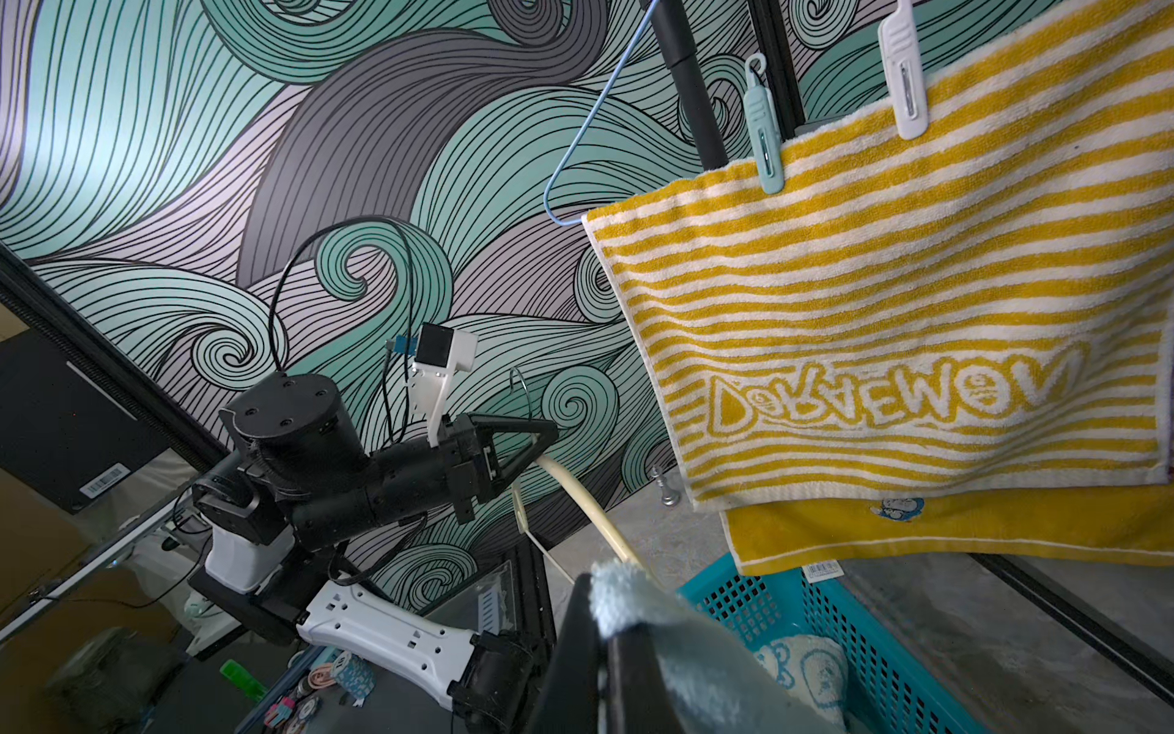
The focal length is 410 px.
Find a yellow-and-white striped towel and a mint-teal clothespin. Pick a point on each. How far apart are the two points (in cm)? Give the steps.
Yellow-and-white striped towel: pixel (902, 329), depth ~ 28.5 cm
Mint-teal clothespin: pixel (756, 100), depth ~ 24.4 cm
Difference across the image ~ 17.0 cm
Depth difference = 28.5 - 24.4 = 4.1 cm
Distance = sqrt(difference across the image**2 + depth difference**2) = sqrt(17.0**2 + 4.1**2) = 17.5 cm
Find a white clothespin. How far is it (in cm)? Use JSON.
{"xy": [899, 29], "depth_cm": 20.5}
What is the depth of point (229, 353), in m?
0.574
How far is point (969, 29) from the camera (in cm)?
44.2
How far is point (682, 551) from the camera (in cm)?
63.5
